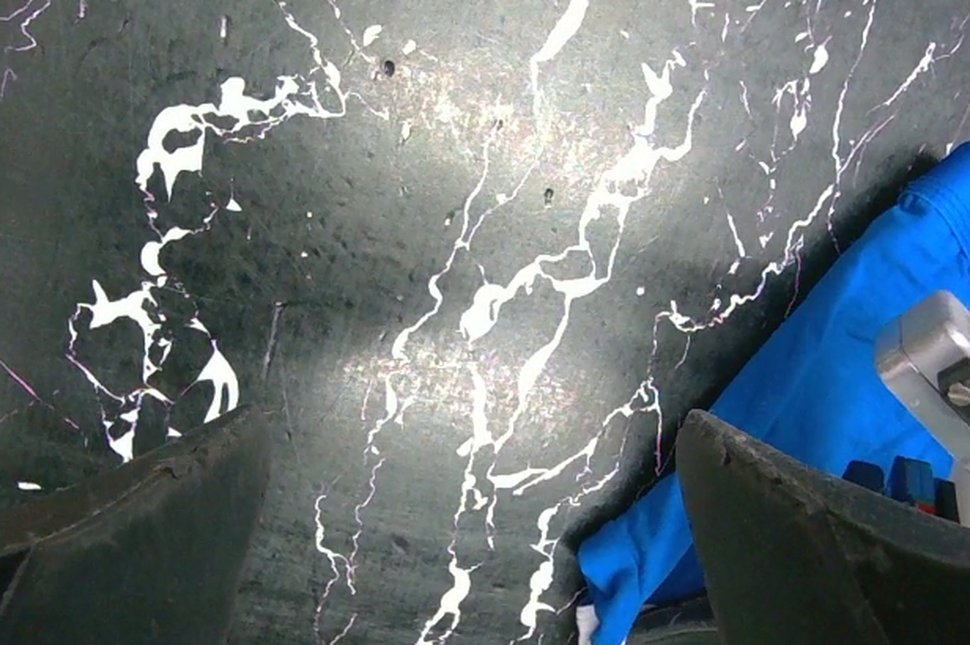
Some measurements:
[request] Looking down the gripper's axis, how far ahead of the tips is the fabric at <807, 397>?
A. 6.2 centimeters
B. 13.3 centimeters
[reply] A
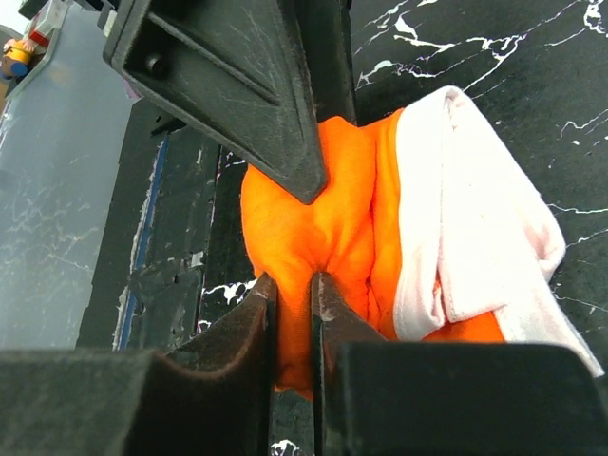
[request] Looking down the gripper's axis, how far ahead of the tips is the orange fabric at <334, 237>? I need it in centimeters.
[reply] 0.7 centimeters
